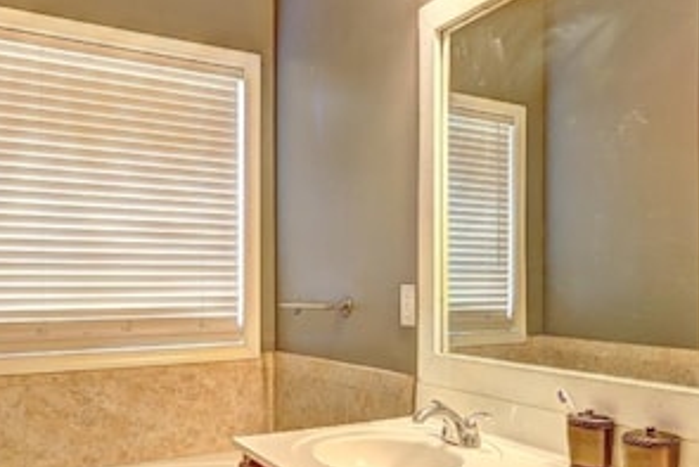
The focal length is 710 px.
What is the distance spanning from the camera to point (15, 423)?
8.97 feet

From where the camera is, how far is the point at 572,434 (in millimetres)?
1395

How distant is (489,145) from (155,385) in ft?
5.65

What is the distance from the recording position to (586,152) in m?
1.66

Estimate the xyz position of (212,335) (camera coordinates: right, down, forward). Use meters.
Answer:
(-0.54, 0.43, 3.08)

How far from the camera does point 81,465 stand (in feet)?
9.22

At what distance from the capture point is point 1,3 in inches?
111

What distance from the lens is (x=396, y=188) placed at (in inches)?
90.2

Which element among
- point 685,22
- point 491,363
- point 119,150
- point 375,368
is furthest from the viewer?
point 119,150

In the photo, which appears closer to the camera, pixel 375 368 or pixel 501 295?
pixel 501 295

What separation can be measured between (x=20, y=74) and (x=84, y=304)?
86cm

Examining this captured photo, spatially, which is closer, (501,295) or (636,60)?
(636,60)

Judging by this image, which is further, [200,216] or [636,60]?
[200,216]

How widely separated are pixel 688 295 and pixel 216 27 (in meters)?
2.38

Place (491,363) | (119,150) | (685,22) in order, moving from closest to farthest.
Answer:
(685,22) → (491,363) → (119,150)

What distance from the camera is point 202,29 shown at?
3127 millimetres

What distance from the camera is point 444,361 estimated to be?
199cm

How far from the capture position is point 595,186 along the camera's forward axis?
1634 millimetres

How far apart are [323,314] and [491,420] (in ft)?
3.57

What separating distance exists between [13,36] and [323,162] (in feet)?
3.80

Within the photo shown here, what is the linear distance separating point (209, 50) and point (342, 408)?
5.21 feet

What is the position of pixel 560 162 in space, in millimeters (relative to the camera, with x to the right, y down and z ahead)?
(539, -180, 1739)

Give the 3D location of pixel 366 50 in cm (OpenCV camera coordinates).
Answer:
(8, -63, 252)
